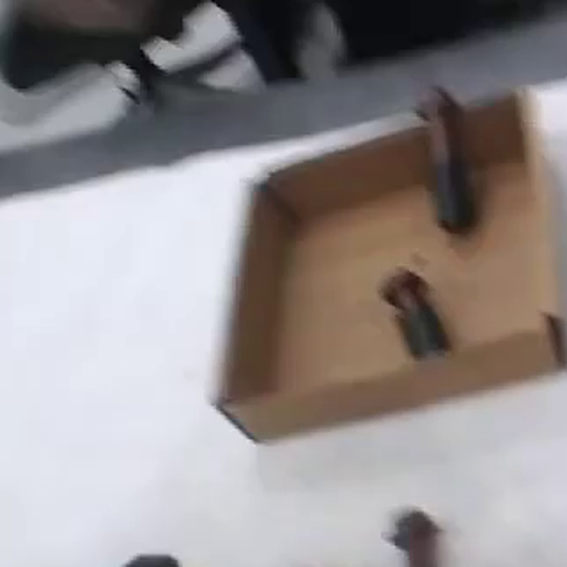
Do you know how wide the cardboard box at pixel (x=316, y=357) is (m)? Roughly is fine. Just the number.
0.16
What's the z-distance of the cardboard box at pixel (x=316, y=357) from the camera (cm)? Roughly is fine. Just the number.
43
